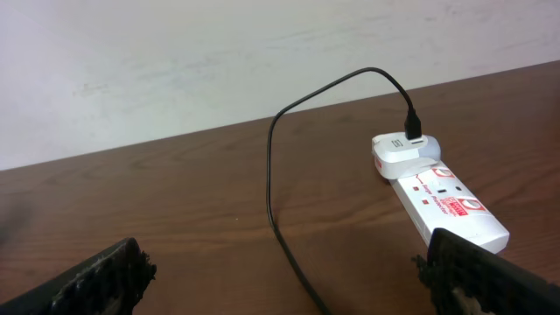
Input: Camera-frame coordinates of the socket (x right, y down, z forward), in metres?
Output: [0.163, 0.048, 0.278]
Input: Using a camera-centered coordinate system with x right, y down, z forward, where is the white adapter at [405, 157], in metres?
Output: [0.143, 0.001, 0.316]
